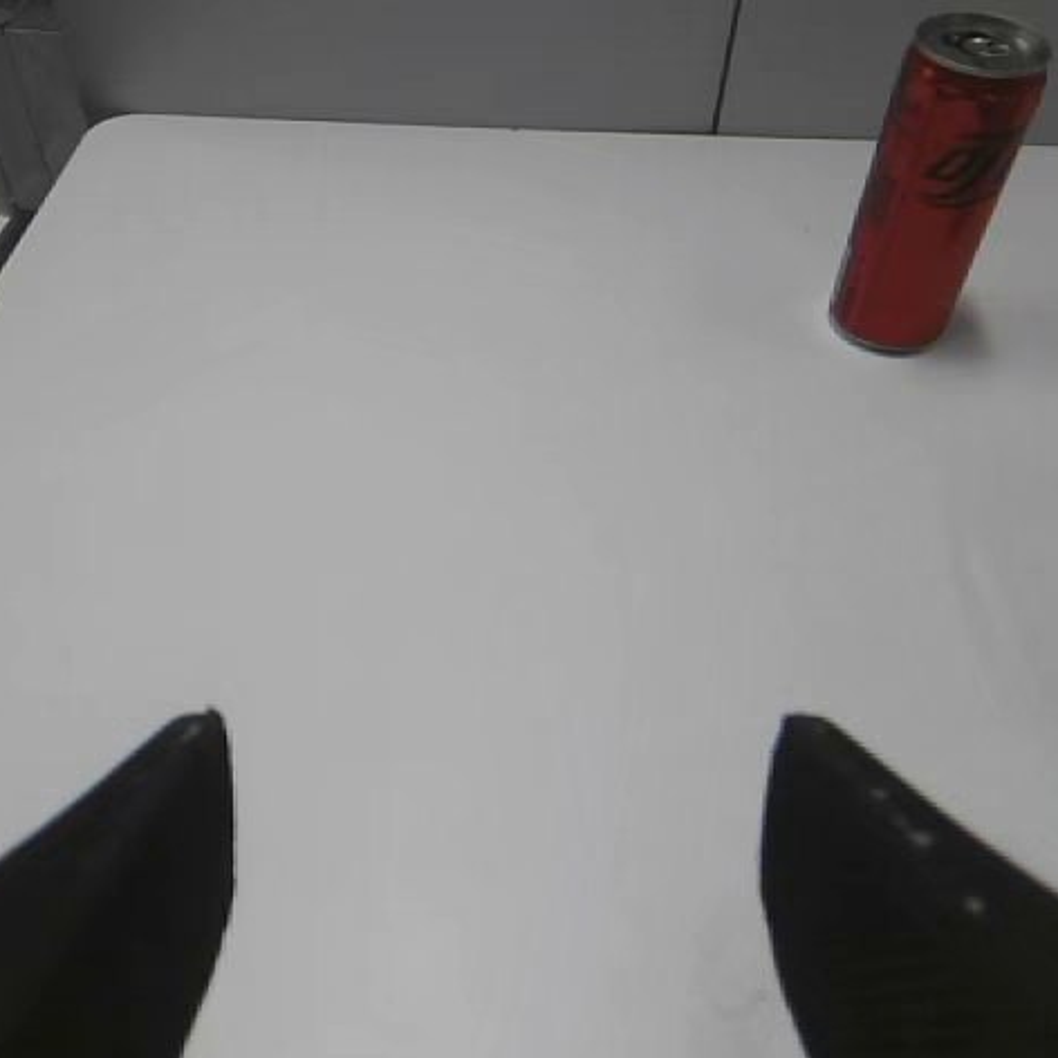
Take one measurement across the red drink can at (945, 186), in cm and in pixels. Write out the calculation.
Actual size: about 5.4 cm
Endpoints: (872, 162), (995, 203)
Size in pixels = sqrt((995 - 872)^2 + (203 - 162)^2) = 130 px
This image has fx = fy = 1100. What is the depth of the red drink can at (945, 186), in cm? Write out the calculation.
Distance = focal length * actual size / size in pixels = 1100 * 5.4 / 130 = 45.7 cm
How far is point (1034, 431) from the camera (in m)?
0.504
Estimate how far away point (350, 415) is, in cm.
51.1
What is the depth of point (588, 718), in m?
0.402
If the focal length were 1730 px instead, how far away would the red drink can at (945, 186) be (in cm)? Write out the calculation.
Distance = focal length * actual size / size in pixels = 1730 * 5.4 / 130 = 71.9 cm
